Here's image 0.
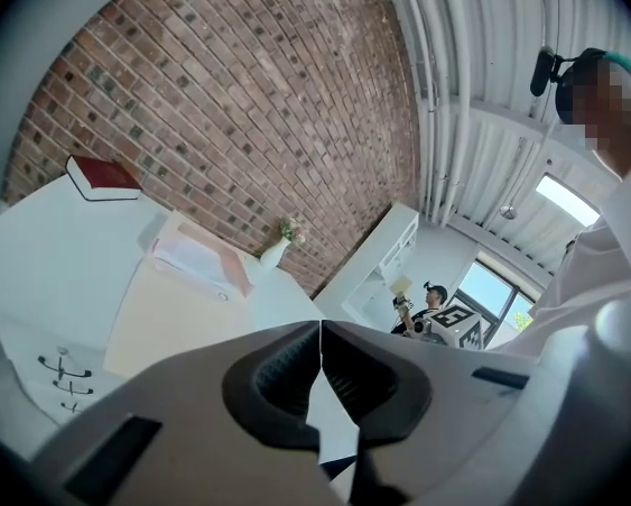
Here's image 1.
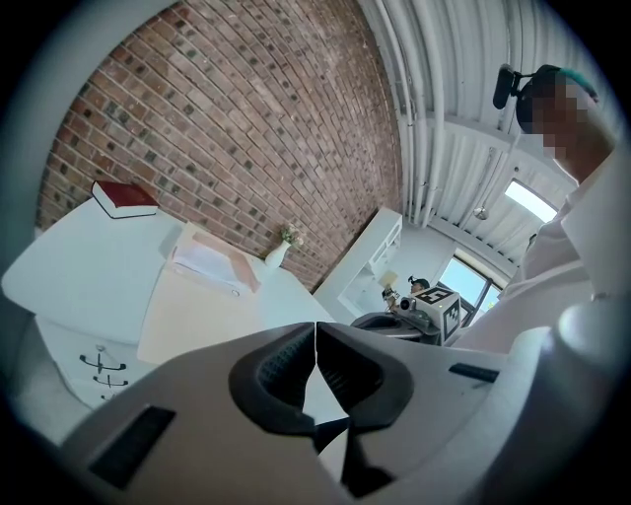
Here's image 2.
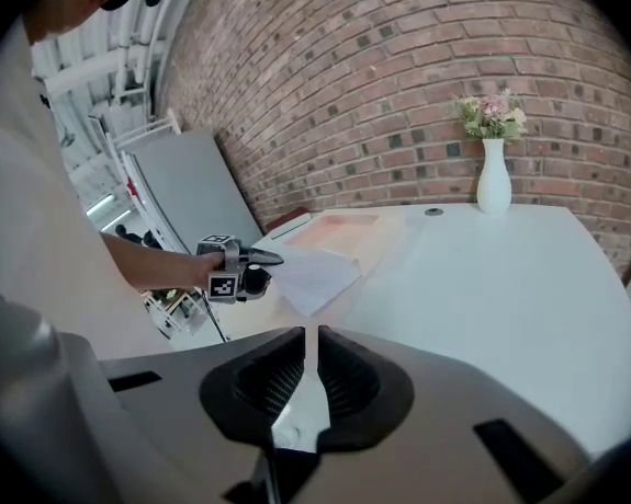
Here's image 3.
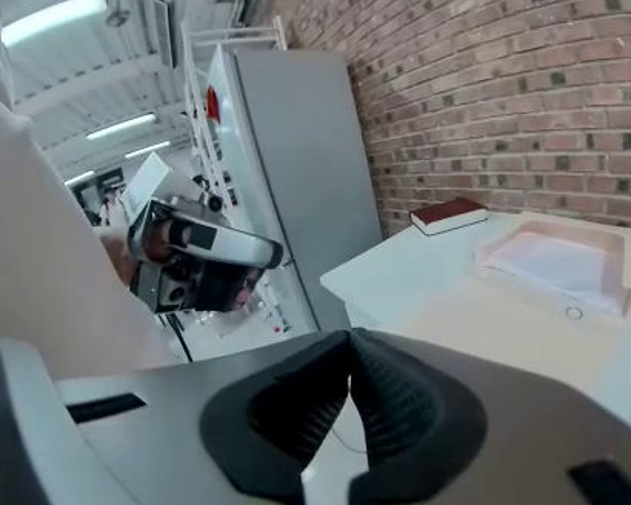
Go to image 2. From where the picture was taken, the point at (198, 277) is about 26.1 centimetres away.
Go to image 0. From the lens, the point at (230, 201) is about 75.6 centimetres away.
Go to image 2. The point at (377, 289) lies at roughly 32.7 centimetres from the camera.
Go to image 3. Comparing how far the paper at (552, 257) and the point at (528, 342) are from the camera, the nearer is the point at (528, 342).
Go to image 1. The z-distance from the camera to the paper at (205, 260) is 50.0 centimetres.
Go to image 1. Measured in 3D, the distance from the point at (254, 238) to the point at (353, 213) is 103.9 centimetres.
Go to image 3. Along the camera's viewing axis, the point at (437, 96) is 67.3 centimetres out.
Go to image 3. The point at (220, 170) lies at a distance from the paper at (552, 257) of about 142.2 centimetres.
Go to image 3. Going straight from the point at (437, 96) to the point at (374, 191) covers 61.9 centimetres.
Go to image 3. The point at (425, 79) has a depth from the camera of 67.5 centimetres.
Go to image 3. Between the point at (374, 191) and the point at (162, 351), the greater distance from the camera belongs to the point at (162, 351).
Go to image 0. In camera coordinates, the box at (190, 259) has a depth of 48.5 centimetres.
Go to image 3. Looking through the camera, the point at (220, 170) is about 119.8 centimetres away.
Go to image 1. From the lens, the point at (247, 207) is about 80.0 centimetres away.
